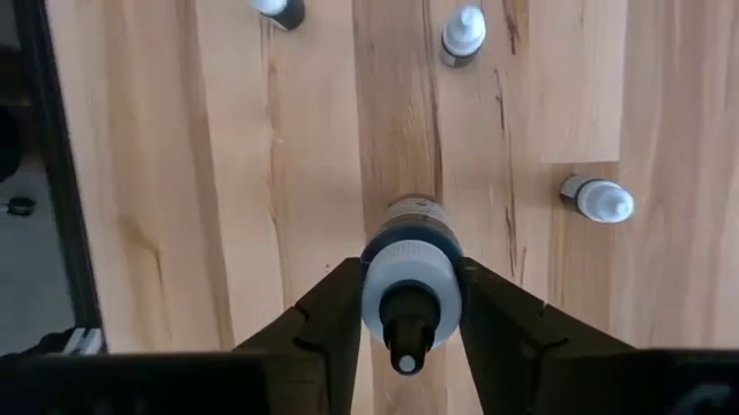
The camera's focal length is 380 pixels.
1. Which is at less depth: the surface at x=473, y=55 or the surface at x=132, y=310?
surface at x=473, y=55
2. Depth reading at the surface at x=689, y=186 in m? Number only.
0.182
3. Length of the straight line joining the surface at x=304, y=146 and the surface at x=689, y=186 in m? Number only.
0.197
